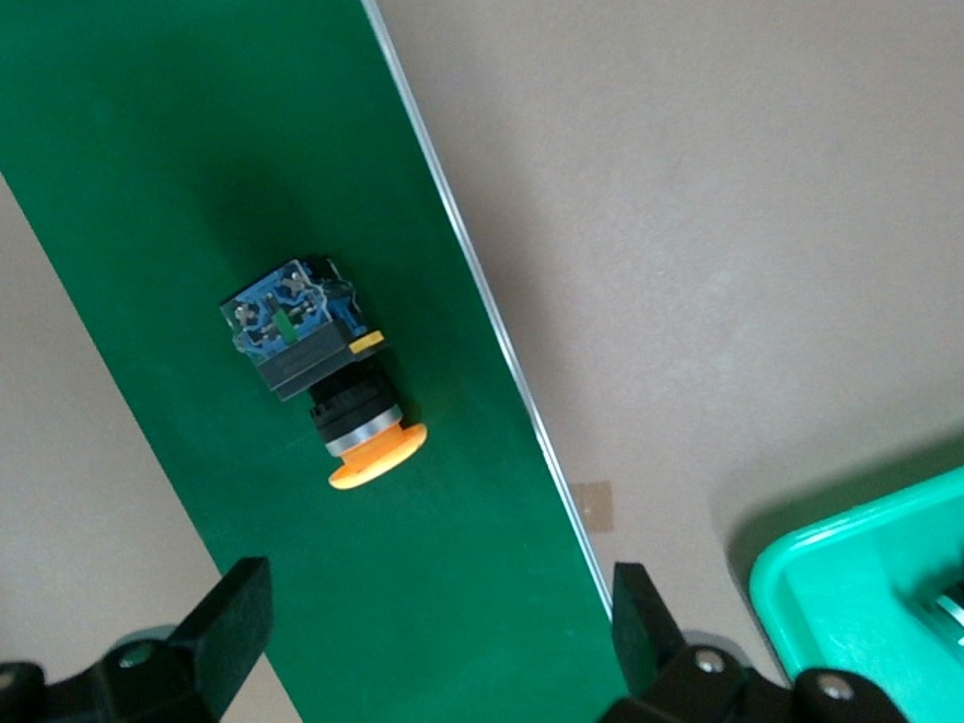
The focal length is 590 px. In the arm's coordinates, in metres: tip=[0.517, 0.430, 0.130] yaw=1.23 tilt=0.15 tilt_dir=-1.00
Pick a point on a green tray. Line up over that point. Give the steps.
Green tray: pixel (845, 588)
Going straight down, the gripper lands at: (471, 479)
Gap right in the image ≈ 0.186 m
Gap up in the image ≈ -0.087 m
Image right, in the arm's axes = (cos(yaw), sin(yaw)) = (cos(1.23), sin(1.23)) = (0.334, 0.942)
Image up, in the arm's axes = (-sin(yaw), cos(yaw)) = (-0.942, 0.334)
Move = gap right * image right + gap up * image up = 0.186 * (0.334, 0.942) + (-0.087) * (-0.942, 0.334) = (0.144, 0.146) m
Target = tip + move = (0.517, 0.430) + (0.144, 0.146) = (0.661, 0.576) m
Distance to move = sqrt(0.144^2 + 0.146^2) = 0.205 m
Lined up to begin with (within 0.02 m)? 0.205 >= 0.02, so no
